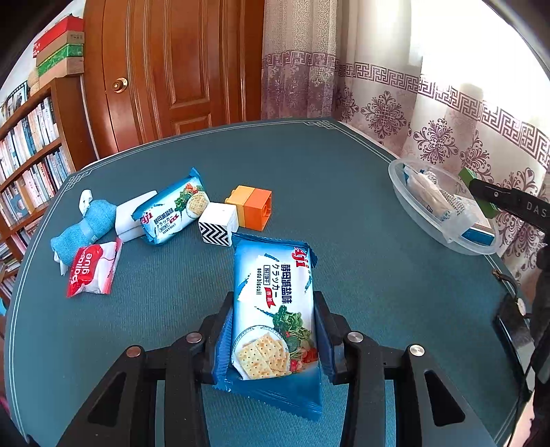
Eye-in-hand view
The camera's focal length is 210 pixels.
Prompt: i need the depth for the blue soda-biscuit packet at (273,309)
Response: The range from the camera to the blue soda-biscuit packet at (273,309) is 102 mm.

Prompt: The dark teal table at (344,213) is less than 400 mm from camera, true? True or false?
Response: True

Prompt: How far does the camera sit from the surface at (392,163)?
Response: From the look of it, the surface at (392,163) is 287 mm from the camera.

Prompt: Between the white box at (129,217) and the surface at (404,223), which is nearer the lens?
Response: Out of the surface at (404,223) and the white box at (129,217), closest to the camera is the white box at (129,217).

